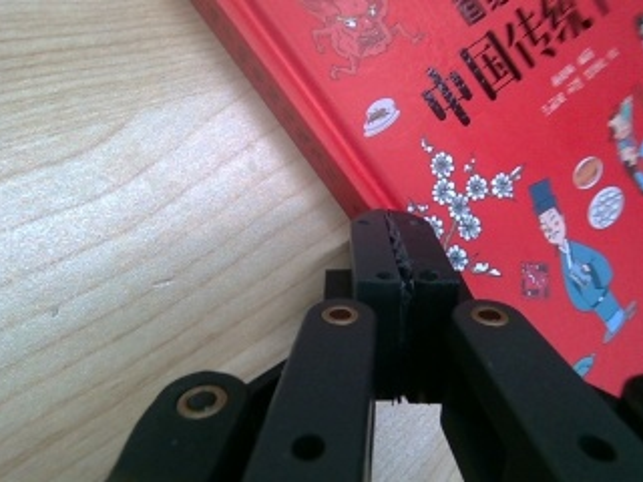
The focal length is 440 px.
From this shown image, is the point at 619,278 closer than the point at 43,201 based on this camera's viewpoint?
No

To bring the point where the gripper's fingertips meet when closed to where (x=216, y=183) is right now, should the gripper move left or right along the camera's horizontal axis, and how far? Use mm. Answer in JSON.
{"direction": "left", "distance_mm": 40}

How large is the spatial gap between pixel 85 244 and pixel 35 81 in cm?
3.6

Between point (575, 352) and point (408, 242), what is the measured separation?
6.5 centimetres

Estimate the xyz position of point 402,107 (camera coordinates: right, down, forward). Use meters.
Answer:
(0.020, -0.032, 0.103)

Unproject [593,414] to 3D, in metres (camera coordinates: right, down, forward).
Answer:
(0.031, 0.020, 0.048)

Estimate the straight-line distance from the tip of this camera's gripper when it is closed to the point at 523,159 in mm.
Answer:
46

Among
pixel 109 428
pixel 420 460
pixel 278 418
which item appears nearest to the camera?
pixel 278 418

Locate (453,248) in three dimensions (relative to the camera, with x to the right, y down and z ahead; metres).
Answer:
(0.031, 0.002, 0.102)

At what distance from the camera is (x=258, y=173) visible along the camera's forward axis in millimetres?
108

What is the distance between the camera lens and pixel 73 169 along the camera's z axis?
9.3 cm

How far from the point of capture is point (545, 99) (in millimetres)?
125

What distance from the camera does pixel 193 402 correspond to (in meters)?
0.060

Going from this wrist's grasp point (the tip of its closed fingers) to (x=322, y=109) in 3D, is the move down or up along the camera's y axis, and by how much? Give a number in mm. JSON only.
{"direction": "up", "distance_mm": 31}

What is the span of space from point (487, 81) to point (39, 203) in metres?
0.111

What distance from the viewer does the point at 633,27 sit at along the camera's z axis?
0.494 feet

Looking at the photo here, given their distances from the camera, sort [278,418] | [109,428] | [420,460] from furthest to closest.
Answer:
1. [420,460]
2. [109,428]
3. [278,418]

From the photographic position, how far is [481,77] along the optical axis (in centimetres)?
11.5

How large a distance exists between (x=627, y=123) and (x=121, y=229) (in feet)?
0.511

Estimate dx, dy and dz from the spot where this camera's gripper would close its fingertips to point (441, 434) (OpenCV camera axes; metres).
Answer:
(0.016, 0.049, 0.001)

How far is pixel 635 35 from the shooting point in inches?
5.94

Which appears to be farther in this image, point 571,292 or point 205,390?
point 571,292

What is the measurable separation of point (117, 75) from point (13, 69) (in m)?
0.019

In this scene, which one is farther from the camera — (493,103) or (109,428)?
(493,103)

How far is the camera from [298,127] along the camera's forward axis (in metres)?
0.100

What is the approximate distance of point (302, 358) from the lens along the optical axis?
61mm
